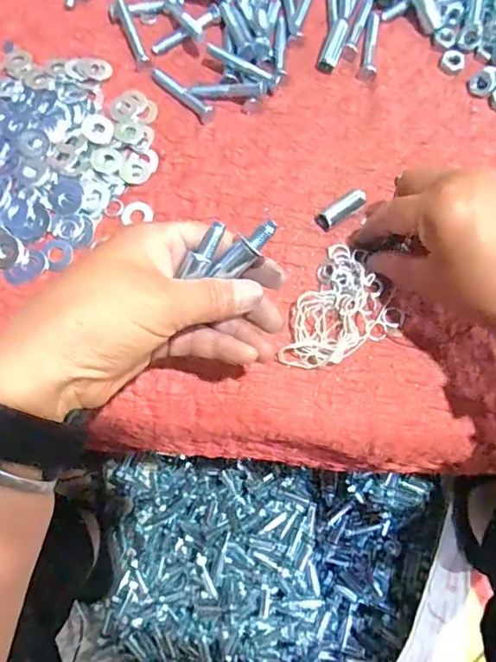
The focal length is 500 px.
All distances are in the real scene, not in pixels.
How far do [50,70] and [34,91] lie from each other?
21 mm

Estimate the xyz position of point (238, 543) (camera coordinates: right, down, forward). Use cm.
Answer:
(-1.1, 26.3, 62.5)

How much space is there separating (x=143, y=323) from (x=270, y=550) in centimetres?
48.6

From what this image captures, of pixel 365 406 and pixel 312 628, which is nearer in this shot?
pixel 365 406

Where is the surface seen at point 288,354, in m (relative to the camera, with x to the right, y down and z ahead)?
(0.025, 0.015, 0.317)

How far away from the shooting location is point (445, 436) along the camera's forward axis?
30.8 centimetres

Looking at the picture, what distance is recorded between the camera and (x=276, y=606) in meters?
0.607

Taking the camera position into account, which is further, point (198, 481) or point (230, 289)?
point (198, 481)

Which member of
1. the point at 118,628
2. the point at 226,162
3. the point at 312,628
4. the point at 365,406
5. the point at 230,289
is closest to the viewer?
the point at 230,289

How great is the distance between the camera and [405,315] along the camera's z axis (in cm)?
32.5

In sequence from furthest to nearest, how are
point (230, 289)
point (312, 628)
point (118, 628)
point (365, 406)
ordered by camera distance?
point (118, 628), point (312, 628), point (365, 406), point (230, 289)

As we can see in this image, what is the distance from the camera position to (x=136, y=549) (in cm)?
70.3

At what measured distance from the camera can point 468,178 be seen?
0.838 feet

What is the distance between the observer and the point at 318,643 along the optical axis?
0.604 metres

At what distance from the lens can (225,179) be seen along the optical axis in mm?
351

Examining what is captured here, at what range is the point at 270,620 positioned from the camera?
23.76 inches

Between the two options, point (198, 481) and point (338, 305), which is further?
point (198, 481)

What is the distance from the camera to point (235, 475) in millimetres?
663

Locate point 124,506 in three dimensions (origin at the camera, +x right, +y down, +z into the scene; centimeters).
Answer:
(-17.5, 24.8, 71.0)

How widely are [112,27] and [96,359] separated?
304 millimetres

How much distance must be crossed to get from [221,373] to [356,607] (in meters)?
0.470

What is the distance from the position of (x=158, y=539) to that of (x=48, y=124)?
55.6 cm

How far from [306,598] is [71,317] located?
536 mm
